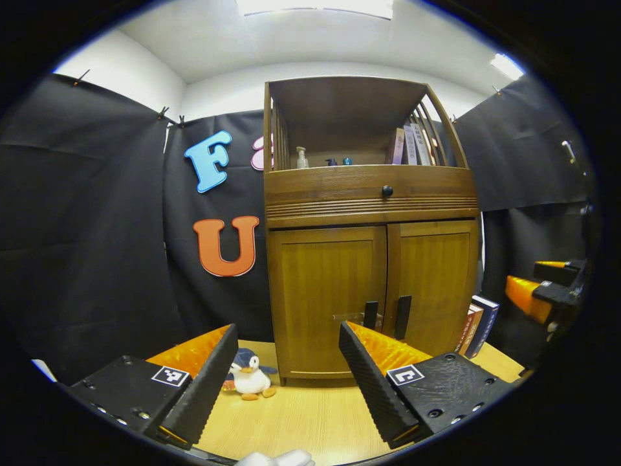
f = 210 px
Query: Estimate the real-world distance between the surface at (417,174) and the surface at (253,384). Give it in m. No need to be exact. Return JSON.
Result: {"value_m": 0.75}
Query: For this photo, is the surface at (157,328) or the surface at (253,384) closer to the camera? Return JSON.
Result: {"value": "surface at (253,384)"}
Query: Compute the norm of the vector from the surface at (157,328) to the surface at (435,227). Give it in m. No need to be exact. Return JSON.
Result: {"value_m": 1.06}
Query: closest to cam between the surface at (435,227) and the surface at (143,152)? Return JSON.
Result: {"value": "surface at (435,227)"}
Query: Tell me the distance between the surface at (439,321) and the surface at (143,152). Give it in m. No need to be exact. Return JSON.
Result: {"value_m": 1.29}
Query: Where along the depth axis is the surface at (417,174), counting from the camera? Give it in m. No need to be exact. Return JSON.
Result: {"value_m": 0.42}
